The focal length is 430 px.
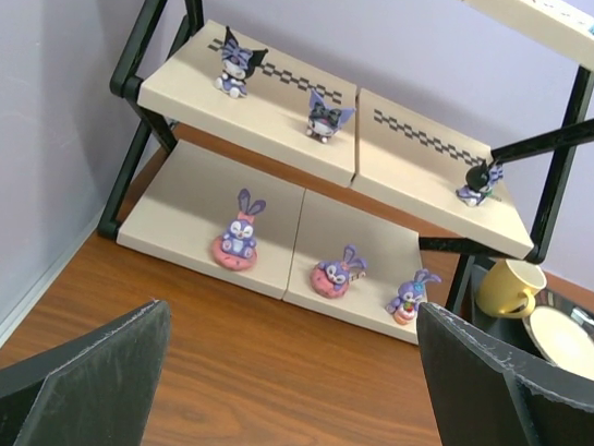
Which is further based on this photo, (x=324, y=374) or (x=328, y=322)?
(x=328, y=322)

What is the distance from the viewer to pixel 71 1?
1.303 ft

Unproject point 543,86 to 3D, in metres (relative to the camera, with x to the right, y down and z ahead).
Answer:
(0.421, -0.233, 0.711)

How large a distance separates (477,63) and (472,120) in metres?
0.101

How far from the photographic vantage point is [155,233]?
1.834 feet

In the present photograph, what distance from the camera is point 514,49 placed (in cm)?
68.6

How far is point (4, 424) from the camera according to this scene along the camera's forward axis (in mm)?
68

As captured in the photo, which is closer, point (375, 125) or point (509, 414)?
point (509, 414)

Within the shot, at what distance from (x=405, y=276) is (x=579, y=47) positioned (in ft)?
1.371

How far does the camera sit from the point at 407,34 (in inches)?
27.56

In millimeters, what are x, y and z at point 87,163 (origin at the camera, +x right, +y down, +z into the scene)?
(-268, -76, 559)

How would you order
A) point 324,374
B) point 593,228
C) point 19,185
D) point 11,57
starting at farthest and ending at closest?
1. point 593,228
2. point 324,374
3. point 19,185
4. point 11,57

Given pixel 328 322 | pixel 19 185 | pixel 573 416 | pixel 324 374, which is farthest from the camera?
pixel 328 322

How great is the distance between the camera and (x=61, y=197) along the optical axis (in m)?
0.523

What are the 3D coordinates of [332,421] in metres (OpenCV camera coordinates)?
(0.042, 0.234, 0.488)

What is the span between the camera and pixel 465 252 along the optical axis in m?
0.627

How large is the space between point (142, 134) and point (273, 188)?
0.237 meters

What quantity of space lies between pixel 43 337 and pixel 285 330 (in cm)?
27.3

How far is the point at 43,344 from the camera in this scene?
1.439 ft

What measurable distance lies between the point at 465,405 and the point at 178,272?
505 millimetres

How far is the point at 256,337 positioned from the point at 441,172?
1.038 ft

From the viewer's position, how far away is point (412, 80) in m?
0.743

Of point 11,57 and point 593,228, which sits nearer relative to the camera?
point 11,57
